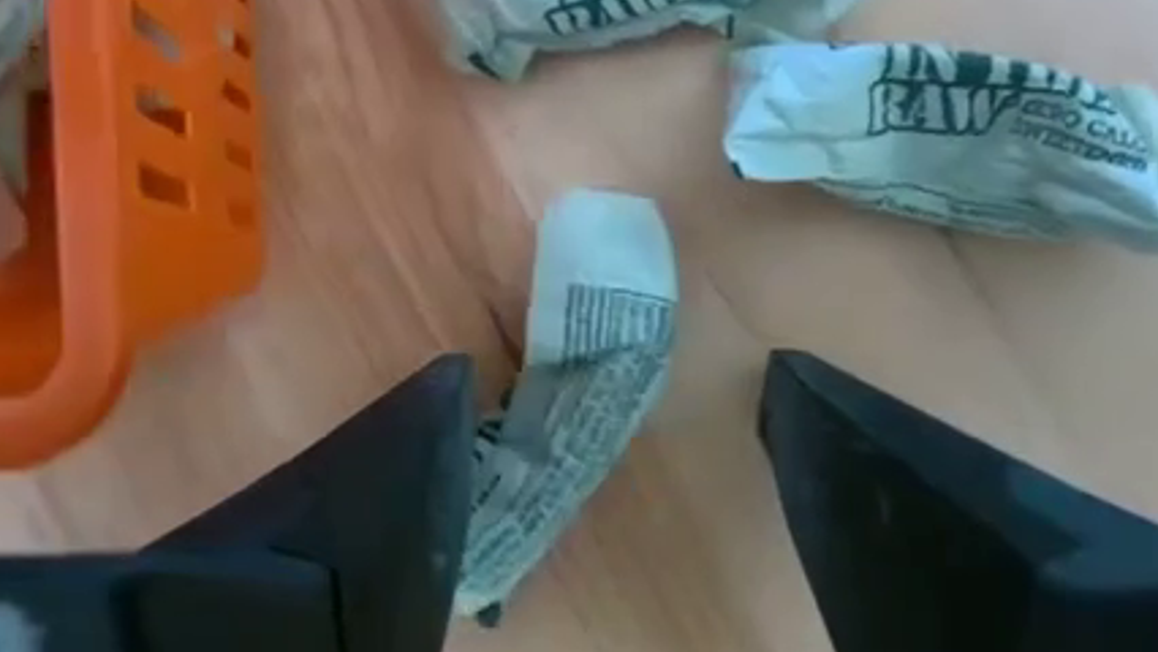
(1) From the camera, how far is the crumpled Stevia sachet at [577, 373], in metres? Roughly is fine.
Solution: ~0.10 metres
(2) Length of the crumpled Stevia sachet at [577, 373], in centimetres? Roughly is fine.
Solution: ~5 centimetres
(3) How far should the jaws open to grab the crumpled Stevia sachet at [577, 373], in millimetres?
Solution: ~16 millimetres
